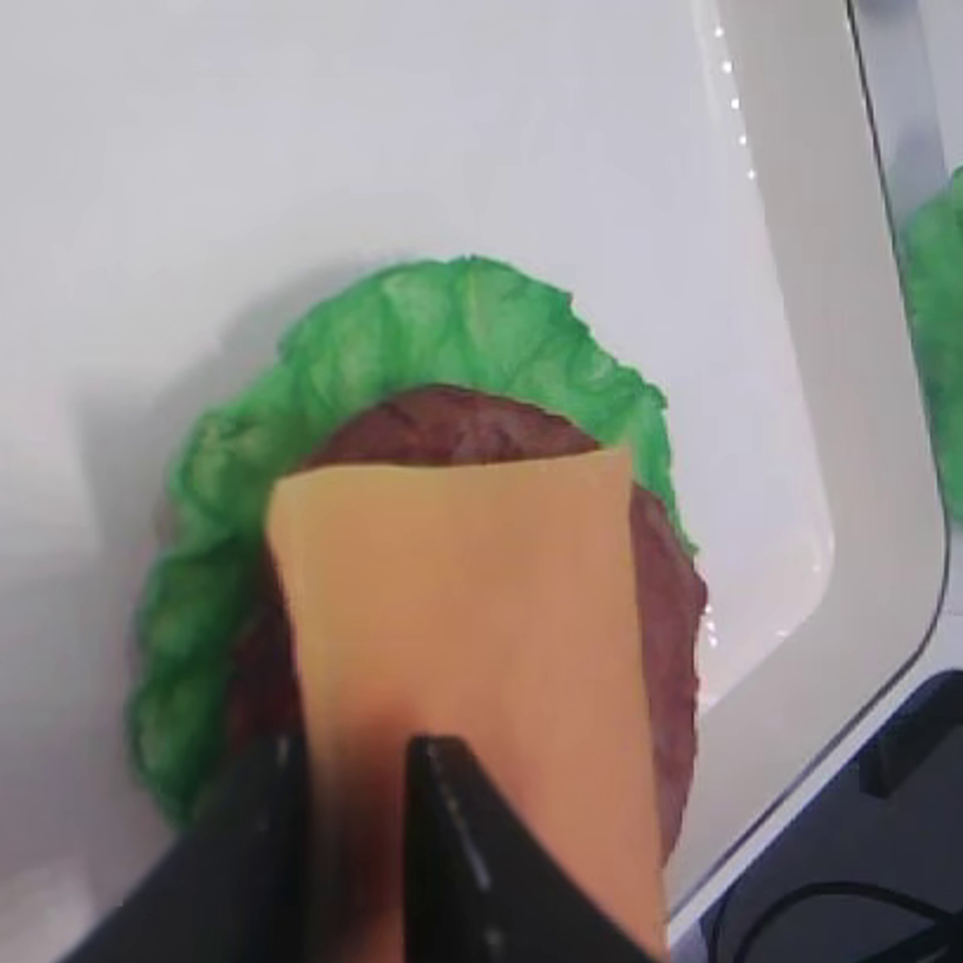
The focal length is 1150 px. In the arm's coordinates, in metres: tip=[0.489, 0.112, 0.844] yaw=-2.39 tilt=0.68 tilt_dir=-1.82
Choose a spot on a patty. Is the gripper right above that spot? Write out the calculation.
Patty: pixel (430, 426)
Spot straight below the gripper: (167, 713)
Offset right in the image ≈ 0.028 m
Offset up in the image ≈ 0.039 m
Image right, in the arm's axes = (cos(yaw), sin(yaw)) = (cos(-2.39), sin(-2.39)) = (-0.731, -0.683)
Image up, in the arm's axes = (-sin(yaw), cos(yaw)) = (0.683, -0.731)
Move = offset right · image right + offset up · image up = 0.028 · (-0.731, -0.683) + 0.039 · (0.683, -0.731) = (0.006, -0.048) m
Target = tip + move = (0.489, 0.112) + (0.006, -0.048) = (0.495, 0.064) m
Length of the move = √(0.006² + (-0.048)²) = 0.048 m
Lined up (within 0.02 m)? 0.048 ≥ 0.02, so no
